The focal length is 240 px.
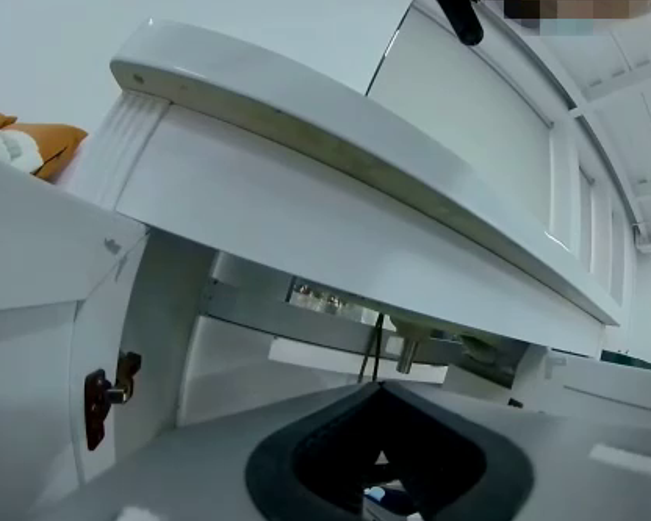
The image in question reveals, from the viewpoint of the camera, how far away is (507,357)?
354mm

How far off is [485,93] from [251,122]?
5.351ft

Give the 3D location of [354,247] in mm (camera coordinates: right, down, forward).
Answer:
(22, -10, 183)

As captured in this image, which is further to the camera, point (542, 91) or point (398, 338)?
point (542, 91)

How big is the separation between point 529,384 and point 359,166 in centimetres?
42.8

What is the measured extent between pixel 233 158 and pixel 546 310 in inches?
16.70

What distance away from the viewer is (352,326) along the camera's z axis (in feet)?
2.006

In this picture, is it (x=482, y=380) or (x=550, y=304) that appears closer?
(x=550, y=304)

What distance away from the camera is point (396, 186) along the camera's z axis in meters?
0.176

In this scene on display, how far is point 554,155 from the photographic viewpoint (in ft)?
4.208

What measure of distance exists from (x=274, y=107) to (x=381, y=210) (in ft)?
0.356

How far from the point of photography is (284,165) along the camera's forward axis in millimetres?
170

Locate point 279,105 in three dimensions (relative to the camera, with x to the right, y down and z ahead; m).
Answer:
(-0.032, -0.096, 0.136)

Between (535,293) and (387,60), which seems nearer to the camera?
(535,293)

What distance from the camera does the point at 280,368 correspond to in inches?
24.26

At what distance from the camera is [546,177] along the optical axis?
47.09 inches

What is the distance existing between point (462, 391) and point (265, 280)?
0.531 metres

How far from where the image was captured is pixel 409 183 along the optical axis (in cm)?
16.7

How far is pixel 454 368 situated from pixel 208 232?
1.788 ft

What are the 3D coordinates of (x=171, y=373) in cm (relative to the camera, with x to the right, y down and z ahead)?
(-30.4, 20.9, 40.7)

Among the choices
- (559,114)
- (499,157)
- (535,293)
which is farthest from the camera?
(559,114)

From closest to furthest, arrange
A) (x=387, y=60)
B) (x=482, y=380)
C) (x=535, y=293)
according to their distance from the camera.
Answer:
(x=535, y=293)
(x=482, y=380)
(x=387, y=60)

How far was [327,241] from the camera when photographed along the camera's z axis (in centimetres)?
17.8
